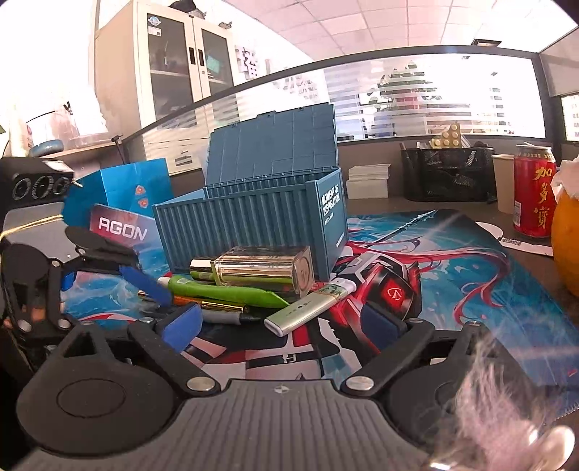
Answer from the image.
need distance the surface at (x=97, y=95) to the surface at (x=340, y=50)
Roughly is fine. Write numbers in words.
Four hundred eighteen centimetres.
Is the surface at (x=300, y=185) nearer to the camera than the surface at (x=390, y=403), or the other way round?
The surface at (x=390, y=403).
Check whether the camera can see a blue container-shaped box. (yes/no)
Yes.
Locate the gold perfume bottle with one point.
(x=261, y=268)
